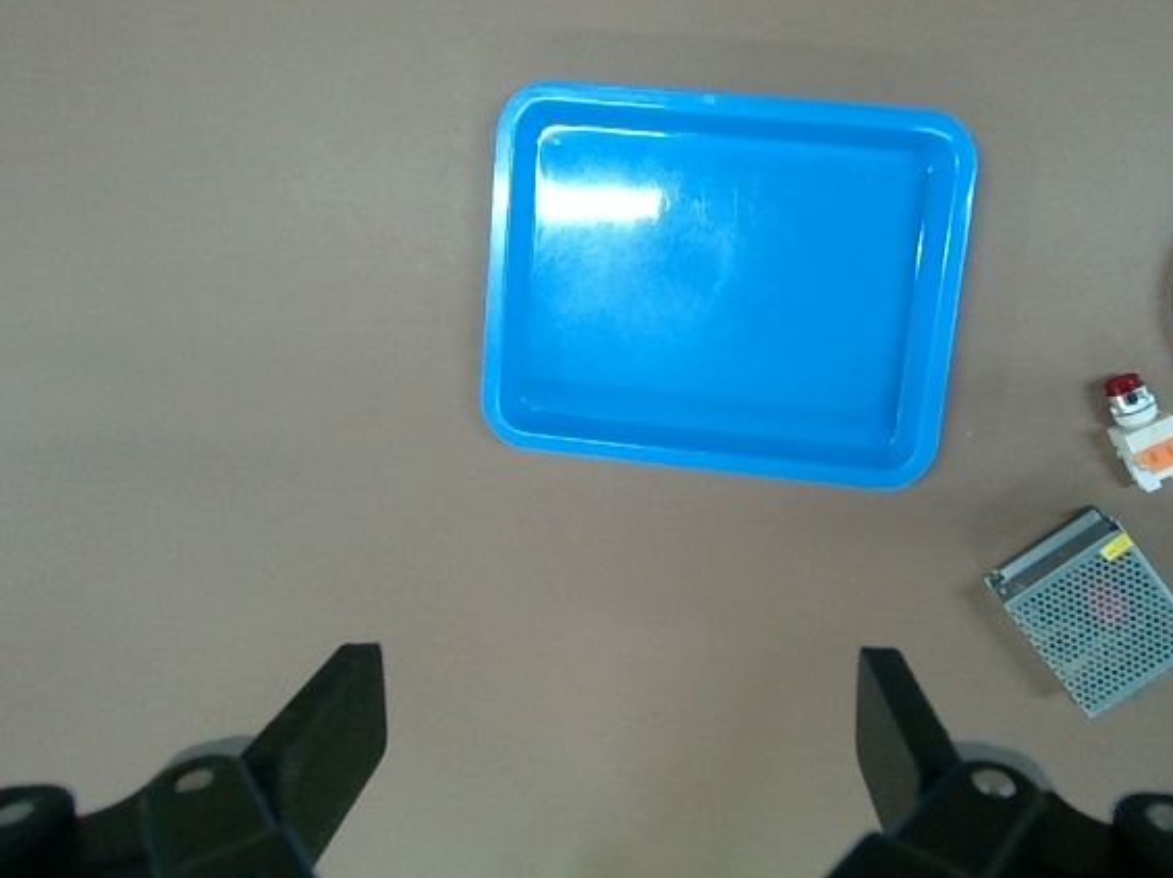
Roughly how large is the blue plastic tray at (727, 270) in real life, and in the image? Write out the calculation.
True size ≈ 33.3 cm
Edge pixels: (490, 255), (956, 306)
Apparent size = √((956 - 490)² + (306 - 255)²) = 469 px
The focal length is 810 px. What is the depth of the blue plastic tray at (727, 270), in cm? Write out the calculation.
Distance = focal length × true size / apparent size = 810 × 33.3 / 469 = 57.5 cm
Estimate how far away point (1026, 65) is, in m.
0.56
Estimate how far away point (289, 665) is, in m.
0.68
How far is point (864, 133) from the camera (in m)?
0.56
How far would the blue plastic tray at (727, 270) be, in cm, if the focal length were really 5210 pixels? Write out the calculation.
Distance = focal length × true size / apparent size = 5210 × 33.3 / 469 = 369.9 cm
